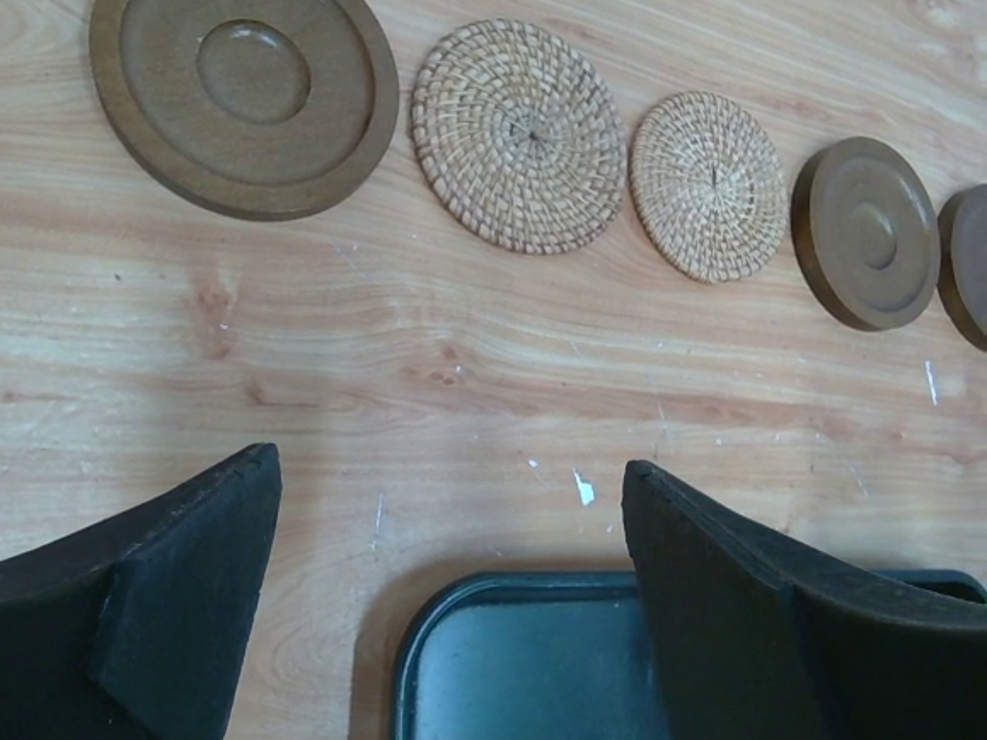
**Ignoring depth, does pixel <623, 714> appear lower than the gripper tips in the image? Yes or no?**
Yes

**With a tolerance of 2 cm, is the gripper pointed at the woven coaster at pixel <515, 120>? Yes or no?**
No

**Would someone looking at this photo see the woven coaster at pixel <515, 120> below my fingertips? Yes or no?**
No

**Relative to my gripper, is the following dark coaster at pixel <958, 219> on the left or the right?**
Right

